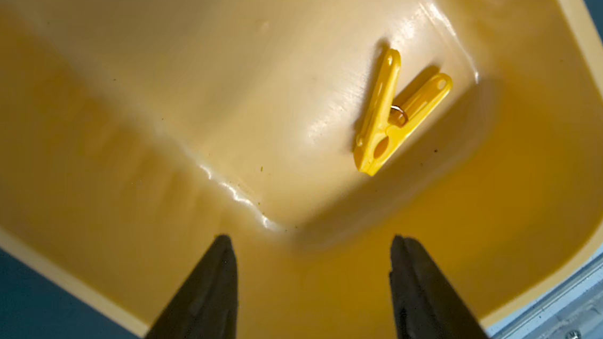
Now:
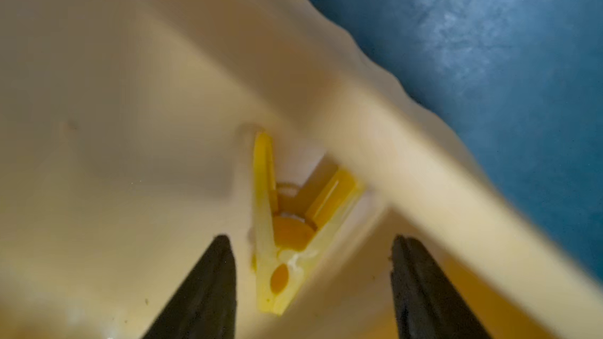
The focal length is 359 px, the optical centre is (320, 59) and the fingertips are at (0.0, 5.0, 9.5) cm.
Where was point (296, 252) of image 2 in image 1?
[398, 127]
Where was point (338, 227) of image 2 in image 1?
[426, 113]
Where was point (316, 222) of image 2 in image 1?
[406, 113]
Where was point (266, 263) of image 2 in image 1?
[370, 139]
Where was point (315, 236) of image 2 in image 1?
[408, 121]
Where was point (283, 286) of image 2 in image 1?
[382, 152]
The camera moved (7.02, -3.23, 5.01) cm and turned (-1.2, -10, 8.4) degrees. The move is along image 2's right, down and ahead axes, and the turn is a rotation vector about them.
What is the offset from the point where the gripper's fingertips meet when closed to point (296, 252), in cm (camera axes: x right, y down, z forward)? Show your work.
Match in image 1: (398, 127)
Lens distortion: small
With the camera's turn undone = (398, 127) rotated by (1.2, 10, -8.4) degrees = (476, 105)
Disparity in x = 476 − 296 = 180 px
Pixels from centre = 476 − 320 = 156 px
Depth = (focal length × move right − pixels from centre × move ahead) / disparity = (359 × 7.02 − 156 × 5.01) / 180 = (2520.18 − 781.56) / 180 = 1738.62 / 180 = 9.7 cm
Right of the camera ≈ -0.6 cm
Down from the camera ≈ 4.9 cm
Offset = (right, down, depth) − fingertips = (-0.6, 4.9, 9.7) − (0.0, 5.0, 9.5) = (-0.6, -0.1, 0.2) cm
Between the fingers? yes
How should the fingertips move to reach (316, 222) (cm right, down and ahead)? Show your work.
Match in image 1: (406, 113)
Lens distortion: small
With the camera's turn undone = (406, 113) rotated by (1.2, 10, -8.4) degrees = (482, 90)
Disparity in x = 482 − 316 = 166 px
Pixels from centre = 482 − 320 = 162 px
Depth = (focal length × move right − pixels from centre × move ahead) / disparity = (359 × 7.02 − 162 × 5.01) / 166 = (2520.18 − 811.62) / 166 = 1708.56 / 166 = 10.3 cm
Right of the camera ≈ -0.1 cm
Down from the camera ≈ 4.4 cm
Offset = (right, down, depth) − fingertips = (-0.1, 4.4, 10.3) − (0.0, 5.0, 9.5) = (-0.1, -0.6, 0.8) cm
Between the fingers? maybe
